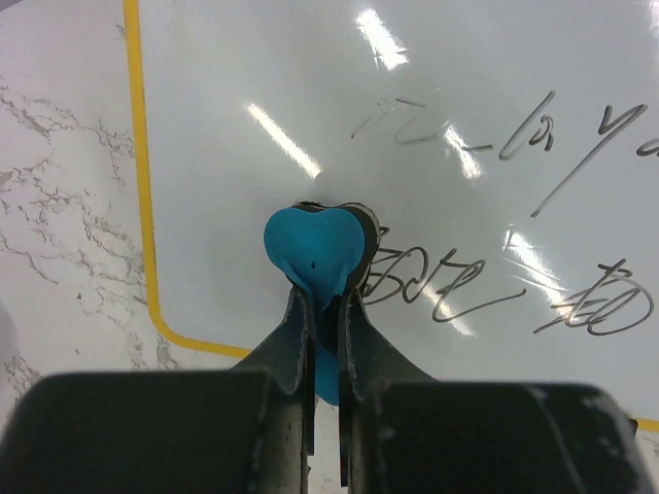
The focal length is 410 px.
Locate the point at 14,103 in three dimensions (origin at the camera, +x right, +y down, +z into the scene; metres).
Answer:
(-0.215, -0.097, 0.268)

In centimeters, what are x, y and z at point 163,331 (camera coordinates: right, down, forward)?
(-10.4, 5.0, 24.2)

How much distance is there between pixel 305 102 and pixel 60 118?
0.17 meters

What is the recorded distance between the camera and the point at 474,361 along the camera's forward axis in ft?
0.66

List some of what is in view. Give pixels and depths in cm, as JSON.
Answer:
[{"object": "blue eraser", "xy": [314, 242], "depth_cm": 13.3}]

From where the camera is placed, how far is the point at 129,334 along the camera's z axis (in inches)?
9.53

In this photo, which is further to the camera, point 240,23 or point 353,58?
point 240,23

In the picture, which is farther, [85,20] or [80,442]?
[85,20]

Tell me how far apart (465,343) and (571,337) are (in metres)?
0.05

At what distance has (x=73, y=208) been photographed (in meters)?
0.26

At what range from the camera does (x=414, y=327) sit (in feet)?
0.67

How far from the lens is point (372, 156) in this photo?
0.21 meters

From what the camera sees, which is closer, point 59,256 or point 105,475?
point 105,475

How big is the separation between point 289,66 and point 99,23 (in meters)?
0.15

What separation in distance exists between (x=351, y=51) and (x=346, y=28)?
1.4 cm

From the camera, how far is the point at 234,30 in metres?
0.26

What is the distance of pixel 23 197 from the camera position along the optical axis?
25.7cm

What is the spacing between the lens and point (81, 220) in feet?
0.83
